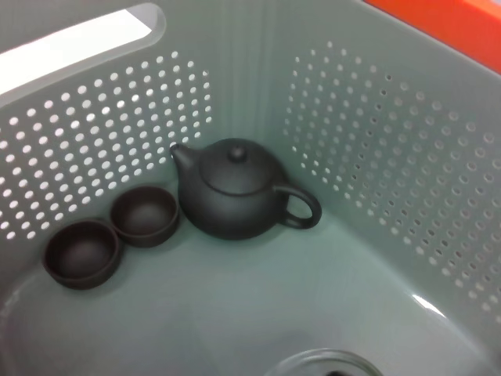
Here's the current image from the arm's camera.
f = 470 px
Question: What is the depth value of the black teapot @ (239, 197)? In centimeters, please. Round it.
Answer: ~33cm

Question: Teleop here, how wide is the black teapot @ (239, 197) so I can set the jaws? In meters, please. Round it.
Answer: ~0.08m

